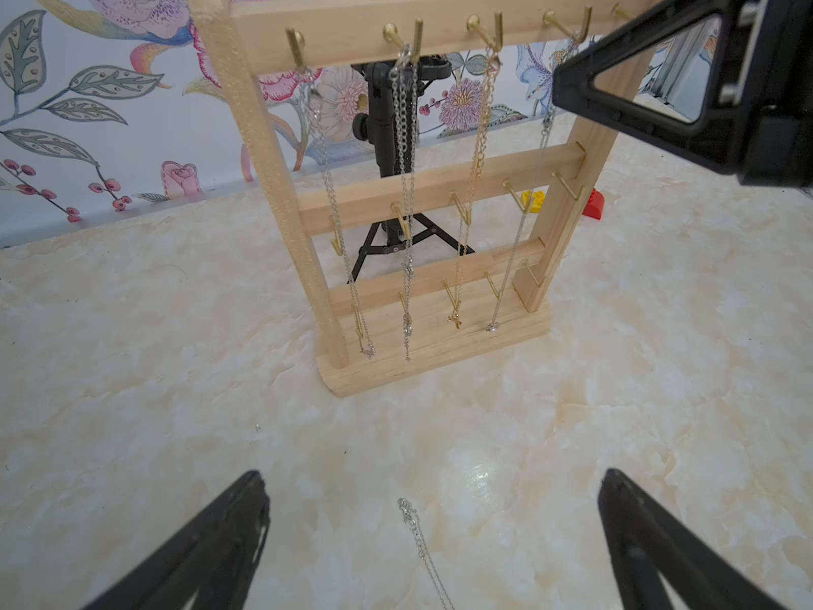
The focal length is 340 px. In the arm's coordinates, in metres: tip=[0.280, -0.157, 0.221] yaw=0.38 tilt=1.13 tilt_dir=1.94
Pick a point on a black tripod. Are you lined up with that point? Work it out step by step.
Black tripod: pixel (373, 128)
Where the gripper would land if lowered vertically: (426, 546)
Gap right in the image ≈ -0.051 m
Gap up in the image ≈ 0.268 m
Image right, in the arm's axes = (cos(yaw), sin(yaw)) = (cos(0.38), sin(0.38)) = (0.929, 0.371)
Image up, in the arm's axes = (-sin(yaw), cos(yaw)) = (-0.371, 0.929)
Move = gap right * image right + gap up * image up = -0.051 * (0.929, 0.371) + 0.268 * (-0.371, 0.929) = (-0.147, 0.230) m
Target = tip + move = (0.280, -0.157) + (-0.147, 0.230) = (0.133, 0.073) m
Length of the move = sqrt((-0.147)^2 + 0.230^2) = 0.273 m
Lined up (within 0.02 m)? 0.273 >= 0.02, so no
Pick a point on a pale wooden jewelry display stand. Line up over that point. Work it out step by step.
Pale wooden jewelry display stand: pixel (241, 28)
Where the gripper would land if lowered vertically: (426, 546)
Gap right in the image ≈ -0.078 m
Gap up in the image ≈ 0.141 m
Image right, in the arm's axes = (cos(yaw), sin(yaw)) = (cos(0.38), sin(0.38)) = (0.929, 0.371)
Image up, in the arm's axes = (-sin(yaw), cos(yaw)) = (-0.371, 0.929)
Move = gap right * image right + gap up * image up = -0.078 * (0.929, 0.371) + 0.141 * (-0.371, 0.929) = (-0.125, 0.102) m
Target = tip + move = (0.280, -0.157) + (-0.125, 0.102) = (0.155, -0.055) m
Length of the move = sqrt((-0.125)^2 + 0.102^2) = 0.161 m
Lined up already (within 0.02 m)? 0.161 >= 0.02, so no
